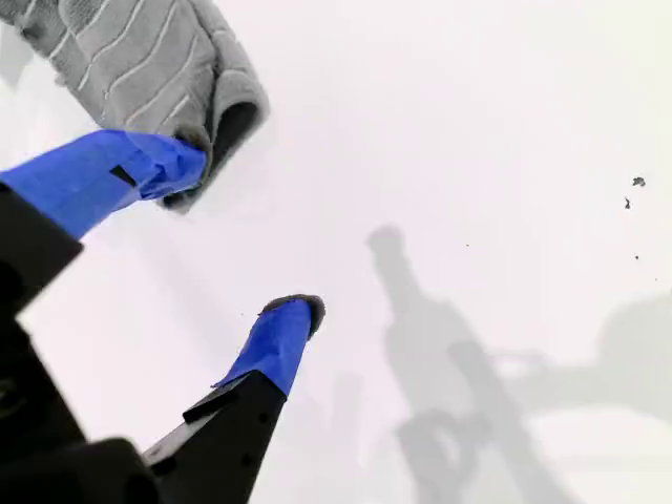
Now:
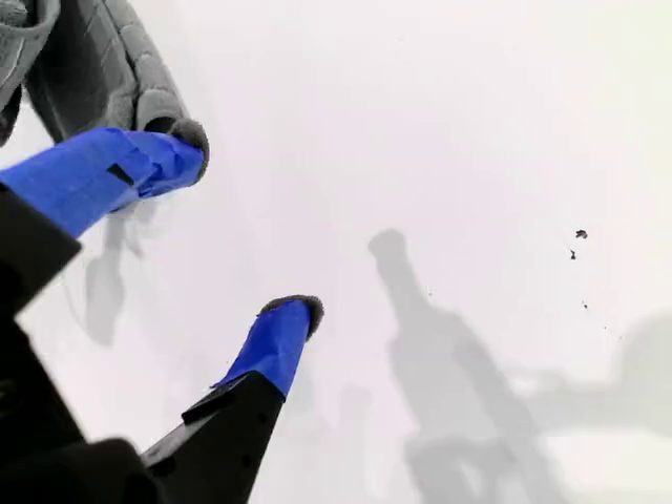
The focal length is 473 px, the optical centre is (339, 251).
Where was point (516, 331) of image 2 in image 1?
[558, 283]
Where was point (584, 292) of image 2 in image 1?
[635, 242]
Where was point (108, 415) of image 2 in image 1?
[119, 366]
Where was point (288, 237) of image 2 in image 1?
[314, 185]
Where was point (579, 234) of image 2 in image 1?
[636, 182]
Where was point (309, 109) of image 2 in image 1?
[342, 46]
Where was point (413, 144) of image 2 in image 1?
[457, 84]
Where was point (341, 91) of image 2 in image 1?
[379, 27]
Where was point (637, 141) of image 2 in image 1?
out of view
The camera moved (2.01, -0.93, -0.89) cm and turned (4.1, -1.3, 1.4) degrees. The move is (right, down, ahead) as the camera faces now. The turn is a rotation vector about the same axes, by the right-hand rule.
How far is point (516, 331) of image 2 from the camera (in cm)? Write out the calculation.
Match in image 1: (558, 283)
Lens distortion: small
With the camera's turn undone = (558, 283) rotated by (-4.1, 1.3, -1.4) degrees = (574, 312)
Parallax in x = 574 - 516 = 58 px
Pixels from centre = 574 - 339 = 235 px
Depth = (focal length × move right - pixels from centre × move ahead) / parallax = (473 × 2.01 - 235 × (-0.89)) / 58 = (950.73 - (-209.15)) / 58 = 1159.88 / 58 = 20.0 cm
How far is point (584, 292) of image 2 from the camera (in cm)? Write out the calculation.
Match in image 1: (635, 242)
Lens distortion: small
With the camera's turn undone = (635, 242) rotated by (-4.1, 1.3, -1.4) degrees = (650, 269)
Parallax in x = 650 - 584 = 66 px
Pixels from centre = 650 - 339 = 311 px
Depth = (focal length × move right - pixels from centre × move ahead) / parallax = (473 × 2.01 - 311 × (-0.89)) / 66 = (950.73 - (-276.79)) / 66 = 1227.52 / 66 = 18.6 cm
